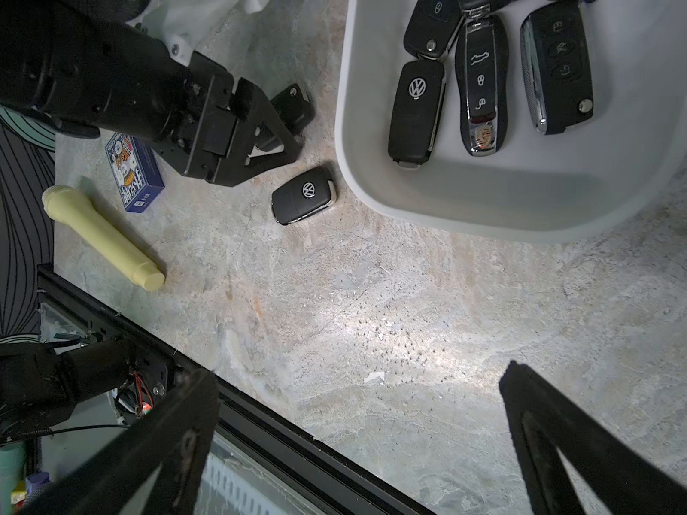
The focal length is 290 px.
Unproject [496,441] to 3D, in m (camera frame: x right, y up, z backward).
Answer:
(0.109, -0.122, -0.201)

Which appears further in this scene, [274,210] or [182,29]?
[274,210]

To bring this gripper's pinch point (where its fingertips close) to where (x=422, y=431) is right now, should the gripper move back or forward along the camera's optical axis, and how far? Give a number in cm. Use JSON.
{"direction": "forward", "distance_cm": 13.1}

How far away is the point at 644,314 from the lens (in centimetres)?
16.1

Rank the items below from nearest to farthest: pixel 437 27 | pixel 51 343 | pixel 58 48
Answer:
pixel 58 48
pixel 437 27
pixel 51 343

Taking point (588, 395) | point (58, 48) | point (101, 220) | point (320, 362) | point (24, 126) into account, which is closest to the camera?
point (58, 48)

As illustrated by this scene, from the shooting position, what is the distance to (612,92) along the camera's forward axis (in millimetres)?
165

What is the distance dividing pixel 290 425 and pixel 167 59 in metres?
0.299

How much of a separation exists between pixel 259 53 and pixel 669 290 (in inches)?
14.74

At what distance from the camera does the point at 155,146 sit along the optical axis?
221 millimetres

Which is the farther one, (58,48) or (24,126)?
(24,126)

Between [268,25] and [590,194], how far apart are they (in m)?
0.316

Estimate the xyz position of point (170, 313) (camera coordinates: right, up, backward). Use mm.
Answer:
(-213, -64, -372)

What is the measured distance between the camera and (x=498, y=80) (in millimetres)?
179

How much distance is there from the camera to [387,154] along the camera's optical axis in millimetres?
223

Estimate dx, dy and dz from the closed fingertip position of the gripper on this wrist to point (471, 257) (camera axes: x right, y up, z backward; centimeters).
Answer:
(8.8, 5.0, -11.1)

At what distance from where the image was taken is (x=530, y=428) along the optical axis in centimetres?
8.5

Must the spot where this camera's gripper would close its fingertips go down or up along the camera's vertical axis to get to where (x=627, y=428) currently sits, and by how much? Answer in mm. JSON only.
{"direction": "down", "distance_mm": 46}

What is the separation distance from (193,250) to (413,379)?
0.279 m

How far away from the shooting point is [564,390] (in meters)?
0.181

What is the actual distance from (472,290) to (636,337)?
0.308 ft

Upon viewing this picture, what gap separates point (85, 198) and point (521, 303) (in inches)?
21.99

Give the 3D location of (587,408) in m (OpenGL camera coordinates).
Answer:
(0.154, -0.089, -0.175)

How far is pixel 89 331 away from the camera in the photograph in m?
0.470

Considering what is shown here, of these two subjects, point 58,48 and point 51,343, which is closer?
point 58,48

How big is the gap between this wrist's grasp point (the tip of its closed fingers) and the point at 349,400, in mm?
175

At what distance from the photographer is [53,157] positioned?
56.3 cm
